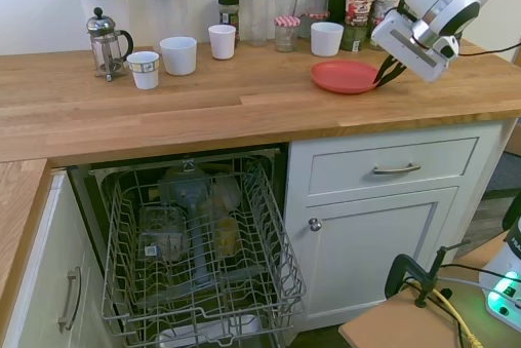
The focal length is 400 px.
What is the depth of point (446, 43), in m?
0.912
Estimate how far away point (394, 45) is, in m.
0.975
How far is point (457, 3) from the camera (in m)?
0.773
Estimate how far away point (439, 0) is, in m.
0.784
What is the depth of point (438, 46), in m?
0.920
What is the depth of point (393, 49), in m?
0.983
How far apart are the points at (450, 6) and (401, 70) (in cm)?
24.4
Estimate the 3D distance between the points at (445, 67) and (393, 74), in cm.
12.2
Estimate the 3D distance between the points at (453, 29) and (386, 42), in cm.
19.4
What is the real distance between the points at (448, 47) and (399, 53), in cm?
10.9
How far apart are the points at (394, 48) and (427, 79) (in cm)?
11.4
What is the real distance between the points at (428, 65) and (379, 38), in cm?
13.3
